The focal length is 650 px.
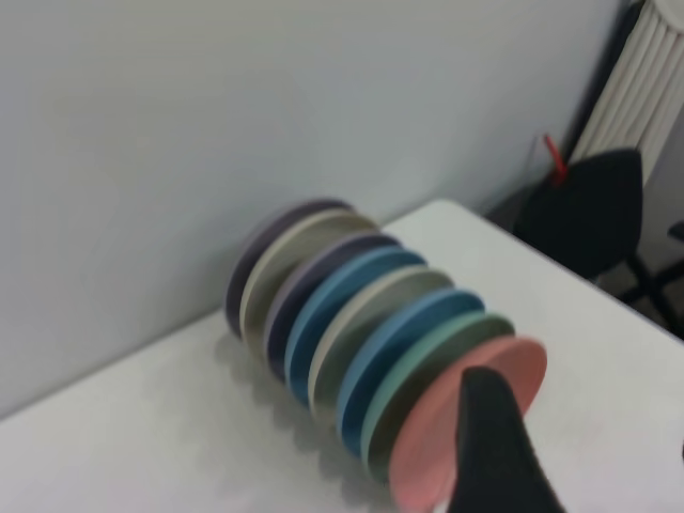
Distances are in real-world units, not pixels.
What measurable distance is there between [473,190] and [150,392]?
724mm

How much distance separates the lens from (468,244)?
996mm

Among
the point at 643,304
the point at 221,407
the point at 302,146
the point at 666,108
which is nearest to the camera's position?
the point at 221,407

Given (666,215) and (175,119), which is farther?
(666,215)

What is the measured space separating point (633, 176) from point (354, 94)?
0.831 m

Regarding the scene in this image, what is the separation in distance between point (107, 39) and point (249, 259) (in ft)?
0.779

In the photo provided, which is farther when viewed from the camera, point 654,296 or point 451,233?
point 654,296

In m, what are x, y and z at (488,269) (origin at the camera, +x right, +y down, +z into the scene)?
(0.204, 0.008, 0.956)

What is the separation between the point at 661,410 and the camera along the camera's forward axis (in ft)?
2.611

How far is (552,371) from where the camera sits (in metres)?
0.818

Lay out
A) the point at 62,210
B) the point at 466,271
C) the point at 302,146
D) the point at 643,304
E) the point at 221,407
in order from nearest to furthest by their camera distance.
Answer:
1. the point at 62,210
2. the point at 221,407
3. the point at 302,146
4. the point at 466,271
5. the point at 643,304

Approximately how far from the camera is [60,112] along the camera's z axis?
0.526m

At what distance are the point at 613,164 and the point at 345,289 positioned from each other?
0.927 metres

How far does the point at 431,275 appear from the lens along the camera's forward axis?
24.89 inches

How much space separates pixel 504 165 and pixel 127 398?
32.51 inches

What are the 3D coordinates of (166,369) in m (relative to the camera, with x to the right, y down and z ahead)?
(-0.203, 0.116, 0.728)

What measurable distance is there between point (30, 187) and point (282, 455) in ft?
1.136

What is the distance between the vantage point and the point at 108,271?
2.176ft

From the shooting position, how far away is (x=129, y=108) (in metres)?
0.570

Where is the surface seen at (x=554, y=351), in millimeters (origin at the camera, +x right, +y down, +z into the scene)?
(263, 112, 846)

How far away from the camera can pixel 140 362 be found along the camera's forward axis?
0.733 meters

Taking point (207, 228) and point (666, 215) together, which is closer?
point (207, 228)

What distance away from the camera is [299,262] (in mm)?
662
